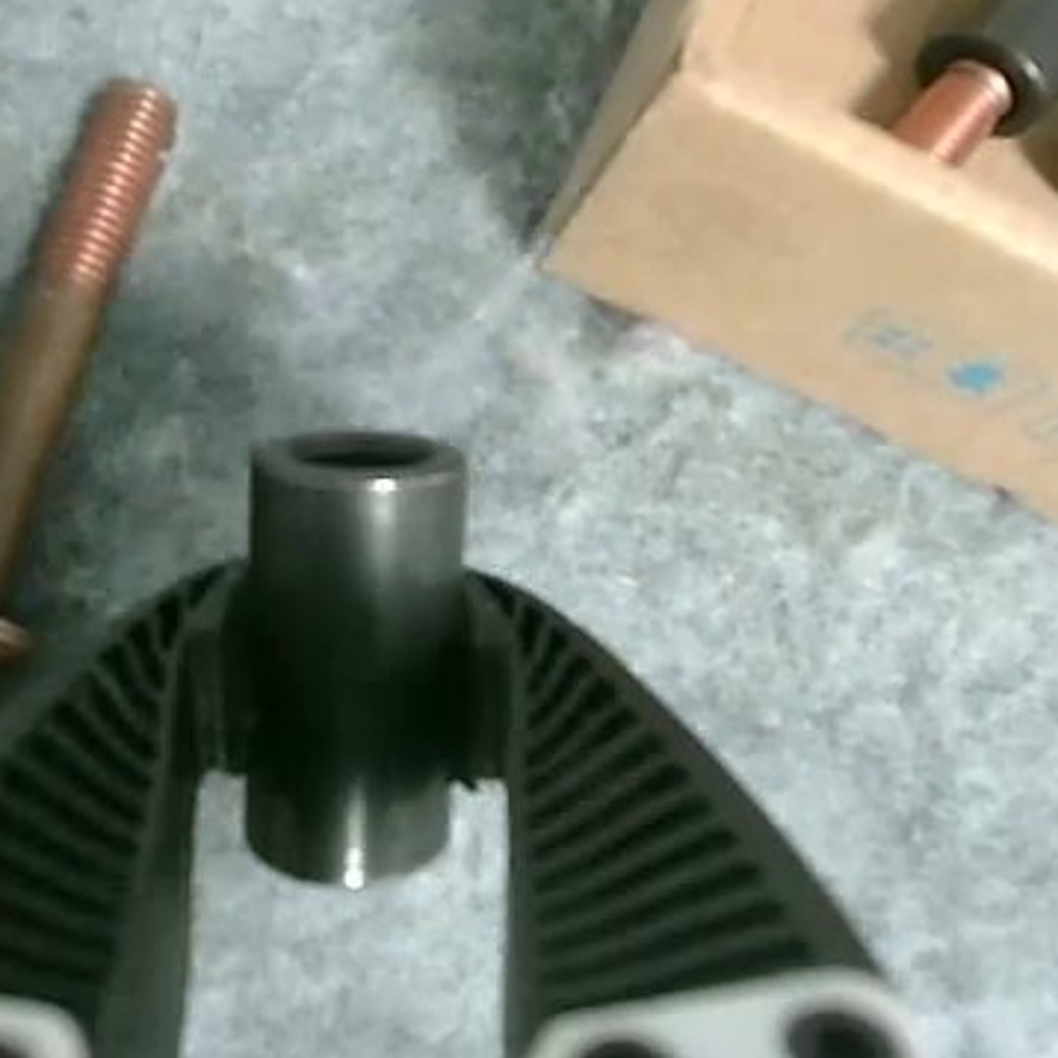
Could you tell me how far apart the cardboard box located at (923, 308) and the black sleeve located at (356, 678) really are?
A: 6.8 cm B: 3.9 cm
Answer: A
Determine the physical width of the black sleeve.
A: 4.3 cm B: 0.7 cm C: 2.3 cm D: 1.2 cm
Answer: C
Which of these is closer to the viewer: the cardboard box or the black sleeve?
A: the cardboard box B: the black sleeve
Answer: B
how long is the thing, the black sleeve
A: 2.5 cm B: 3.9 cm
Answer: B
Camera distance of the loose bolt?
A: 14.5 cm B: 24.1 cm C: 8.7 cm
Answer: A
